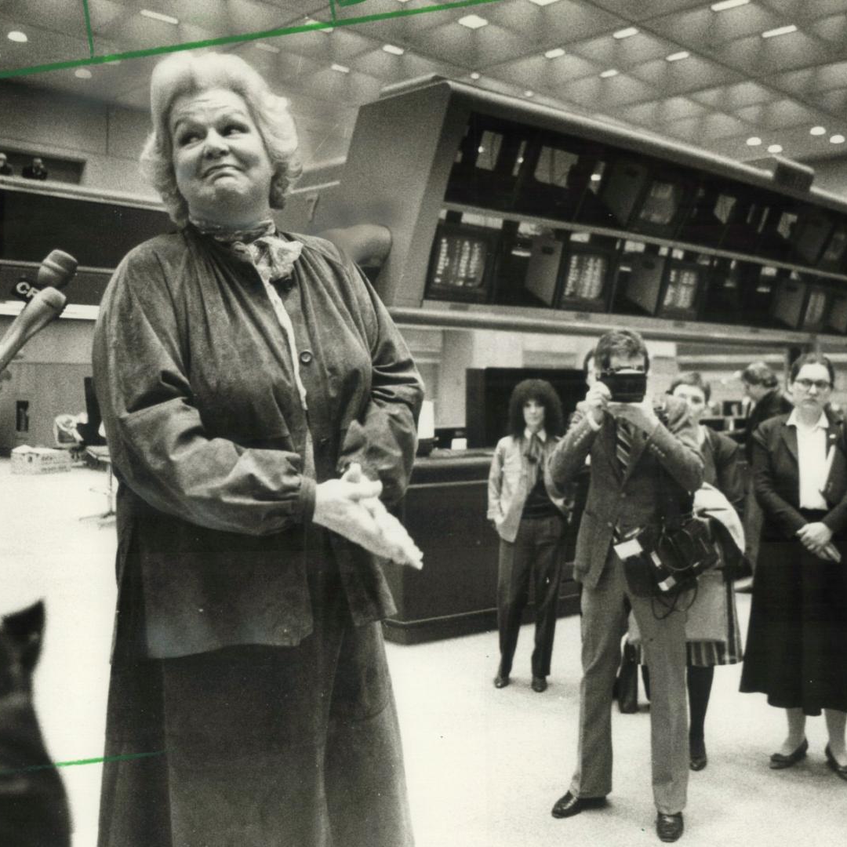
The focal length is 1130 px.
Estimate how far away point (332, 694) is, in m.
1.989
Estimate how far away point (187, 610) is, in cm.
185.4
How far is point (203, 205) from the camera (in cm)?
189.0
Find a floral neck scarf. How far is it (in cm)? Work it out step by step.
Pixel: (256, 246)
Edge pixels: (190, 218), (294, 263)
Span in the image = sqrt((294 - 190)^2 + (263 - 218)^2) = 113 px
Physical span: about 19.7 cm
Distance = focal length * physical span / span in the image = 1130 * 19.7 / 113 = 197.0 cm
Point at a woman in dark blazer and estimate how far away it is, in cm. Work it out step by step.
Pixel: (812, 572)
Edge pixels: (812, 354), (836, 773)
Span in the image = sqrt((836 - 812)^2 + (773 - 354)^2) = 420 px
Physical span: about 160.2 cm
Distance = focal length * physical span / span in the image = 1130 * 160.2 / 420 = 431.0 cm
